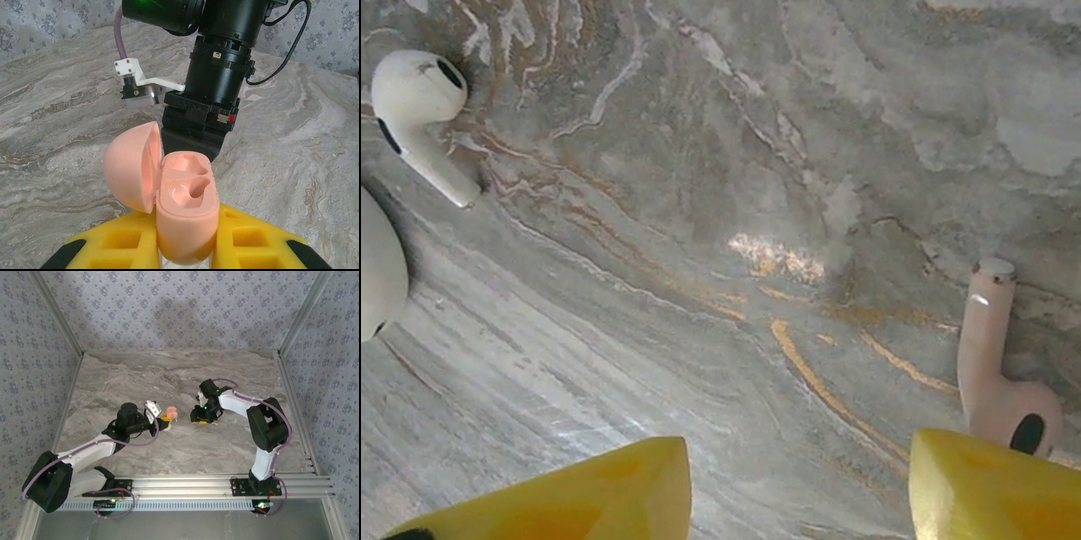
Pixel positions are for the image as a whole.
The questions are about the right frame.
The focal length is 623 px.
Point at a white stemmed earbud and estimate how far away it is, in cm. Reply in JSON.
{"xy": [414, 113], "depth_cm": 11.9}
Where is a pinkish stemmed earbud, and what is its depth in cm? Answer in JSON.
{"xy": [992, 370], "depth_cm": 9.5}
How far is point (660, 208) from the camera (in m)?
0.114
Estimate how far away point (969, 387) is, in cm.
9.7
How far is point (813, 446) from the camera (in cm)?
12.0
